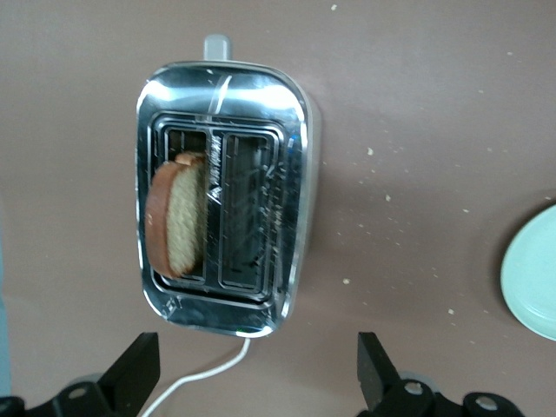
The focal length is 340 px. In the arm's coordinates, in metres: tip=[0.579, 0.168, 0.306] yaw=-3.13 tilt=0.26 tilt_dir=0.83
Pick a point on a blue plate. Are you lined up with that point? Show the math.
Blue plate: at (530, 260)
Where the gripper would land: (296, 241)
Gap right in the picture ~ 0.279 m
Gap up in the picture ~ -0.080 m
Picture right, in the arm's axes = (cos(yaw), sin(yaw)) = (cos(-3.13), sin(-3.13)) = (-1.000, -0.012)
Picture up, in the arm's axes = (-sin(yaw), cos(yaw)) = (0.012, -1.000)
Move = gap right * picture right + gap up * picture up = 0.279 * (-1.000, -0.012) + (-0.080) * (0.012, -1.000) = (-0.280, 0.077) m
New position = tip + move = (0.579, 0.168) + (-0.280, 0.077) = (0.299, 0.245) m
Distance to move = sqrt((-0.280)**2 + 0.077**2) = 0.290 m
Lined up (within 0.02 m)? 0.290 >= 0.02, so no
